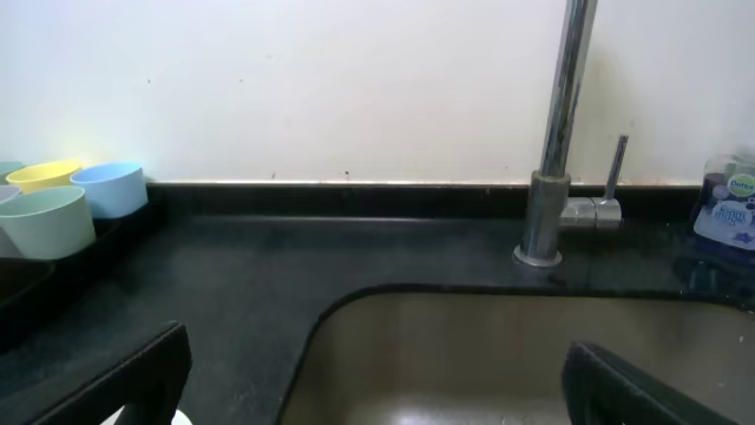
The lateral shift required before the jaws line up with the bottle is 30.7 centimetres to the right.
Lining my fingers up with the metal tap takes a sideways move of 13.7 centimetres to the right.
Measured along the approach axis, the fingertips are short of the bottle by 24.8 centimetres.
